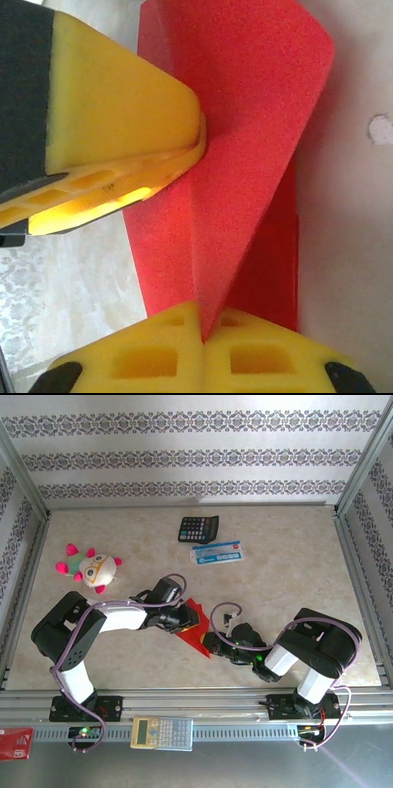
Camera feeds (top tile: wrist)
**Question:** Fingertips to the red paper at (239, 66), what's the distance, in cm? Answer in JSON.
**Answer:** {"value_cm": 6}

